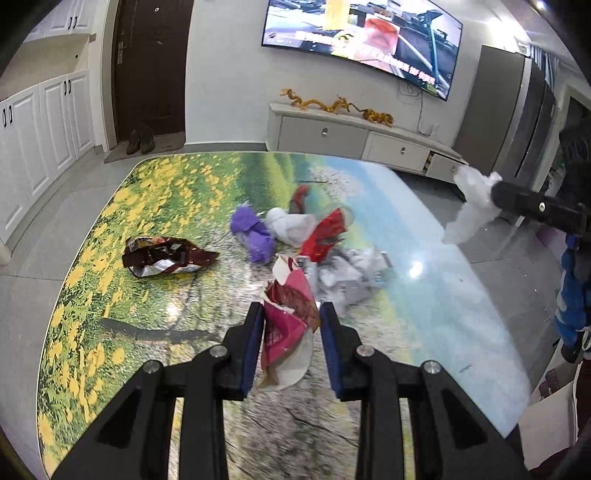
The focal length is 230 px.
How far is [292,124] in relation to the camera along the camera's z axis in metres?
1.198

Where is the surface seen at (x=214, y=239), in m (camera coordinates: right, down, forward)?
(-0.091, -0.011, 0.253)

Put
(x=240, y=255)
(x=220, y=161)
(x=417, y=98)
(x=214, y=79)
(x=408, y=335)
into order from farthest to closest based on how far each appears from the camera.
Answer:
(x=417, y=98), (x=214, y=79), (x=220, y=161), (x=240, y=255), (x=408, y=335)

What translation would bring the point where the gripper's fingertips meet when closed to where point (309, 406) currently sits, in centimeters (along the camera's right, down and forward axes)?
(1.3, 8.5, 1.1)

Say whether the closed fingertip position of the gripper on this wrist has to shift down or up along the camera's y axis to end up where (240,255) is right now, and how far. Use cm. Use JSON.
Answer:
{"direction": "up", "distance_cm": 2.7}

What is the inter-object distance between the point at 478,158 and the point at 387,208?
2041mm

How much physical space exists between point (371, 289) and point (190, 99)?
1.636 meters

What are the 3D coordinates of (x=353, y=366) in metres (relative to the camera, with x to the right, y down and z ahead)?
(0.023, 0.044, 0.075)

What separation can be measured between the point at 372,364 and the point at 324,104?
1.687 meters

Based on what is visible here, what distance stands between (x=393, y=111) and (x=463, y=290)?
5.774ft

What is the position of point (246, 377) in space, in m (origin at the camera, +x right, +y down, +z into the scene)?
(-0.016, 0.046, 0.071)

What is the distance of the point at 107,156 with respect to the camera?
4.747ft

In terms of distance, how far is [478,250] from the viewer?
3.851ft

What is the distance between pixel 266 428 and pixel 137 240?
0.202 meters

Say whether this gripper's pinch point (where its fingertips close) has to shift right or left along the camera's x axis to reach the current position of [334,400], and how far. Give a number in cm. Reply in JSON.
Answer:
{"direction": "right", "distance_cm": 3.3}

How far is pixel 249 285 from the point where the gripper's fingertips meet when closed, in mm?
95

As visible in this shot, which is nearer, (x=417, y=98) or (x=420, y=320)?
(x=420, y=320)

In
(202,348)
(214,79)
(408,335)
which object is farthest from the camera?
(214,79)

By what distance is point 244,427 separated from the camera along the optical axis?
12.3 cm

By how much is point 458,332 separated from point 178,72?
2.372m

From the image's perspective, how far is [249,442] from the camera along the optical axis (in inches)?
4.54

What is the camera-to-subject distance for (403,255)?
280 millimetres

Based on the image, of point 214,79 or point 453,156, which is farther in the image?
point 453,156

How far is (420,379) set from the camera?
2.44 inches

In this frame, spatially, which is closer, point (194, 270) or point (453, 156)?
point (194, 270)

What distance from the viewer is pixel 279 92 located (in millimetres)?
1266

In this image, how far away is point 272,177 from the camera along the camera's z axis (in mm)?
377
